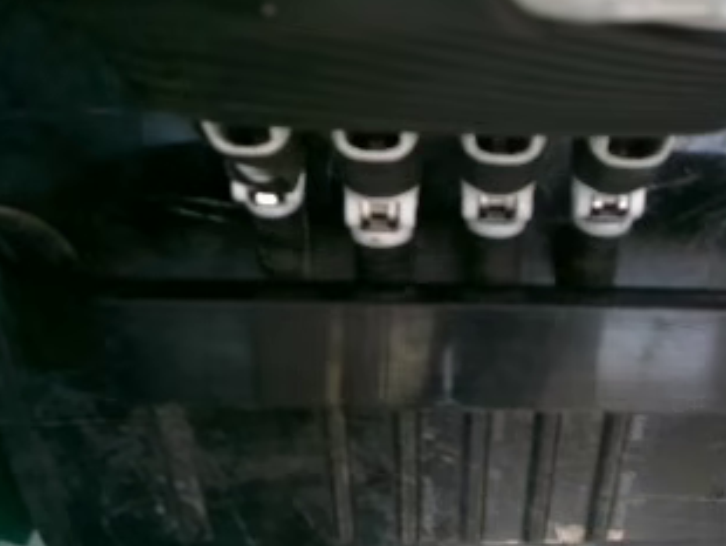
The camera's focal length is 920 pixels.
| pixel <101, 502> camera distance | 23.2 centimeters |
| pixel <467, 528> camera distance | 22.9 centimeters |
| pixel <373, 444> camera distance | 21.5 centimeters |
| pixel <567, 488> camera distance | 21.9 centimeters |
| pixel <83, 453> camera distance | 22.2 centimeters |
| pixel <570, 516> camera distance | 22.5 centimeters |
